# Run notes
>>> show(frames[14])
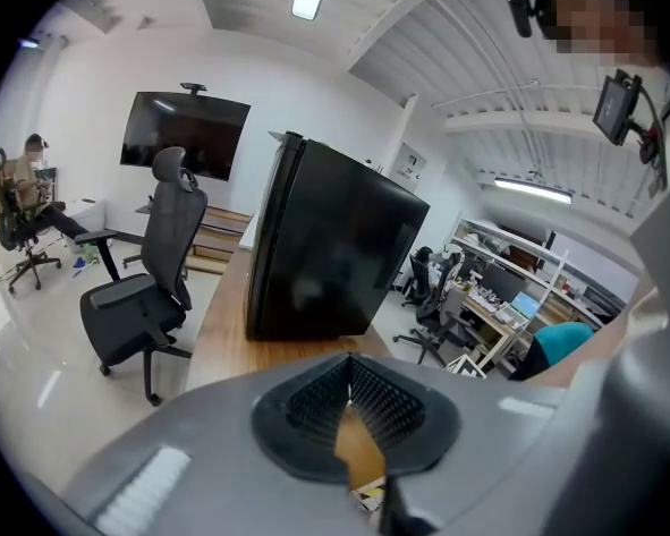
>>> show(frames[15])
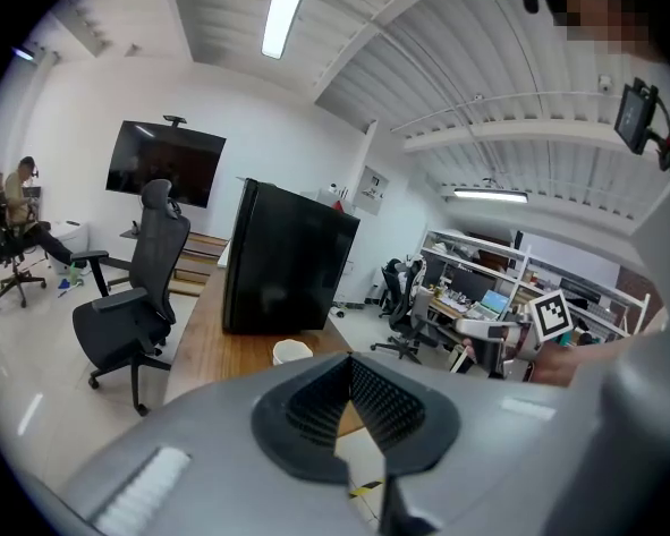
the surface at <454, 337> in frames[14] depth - 1.26 m
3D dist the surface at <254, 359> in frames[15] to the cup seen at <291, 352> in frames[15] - 0.12 m
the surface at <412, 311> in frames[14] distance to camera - 2.56 m
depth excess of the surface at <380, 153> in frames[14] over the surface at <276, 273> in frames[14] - 1.52 m
